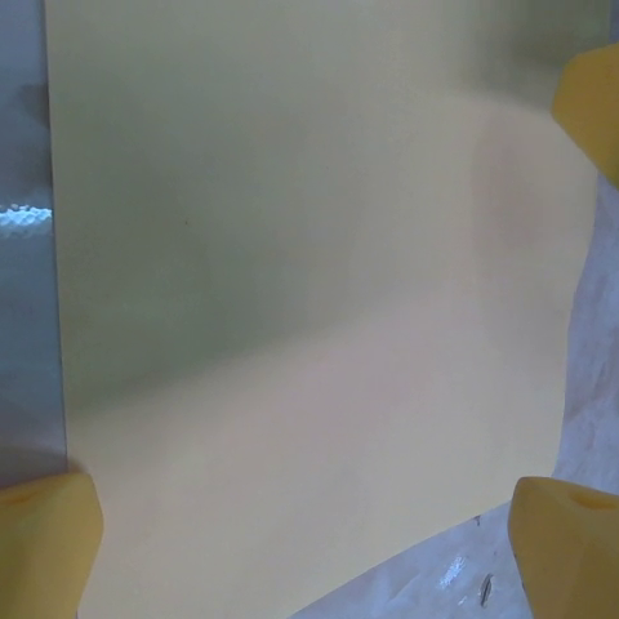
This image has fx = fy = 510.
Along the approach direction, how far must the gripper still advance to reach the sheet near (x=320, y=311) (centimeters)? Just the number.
4.1

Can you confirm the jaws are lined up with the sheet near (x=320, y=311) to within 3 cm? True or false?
true

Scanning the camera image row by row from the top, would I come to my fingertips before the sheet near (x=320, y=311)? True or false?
false

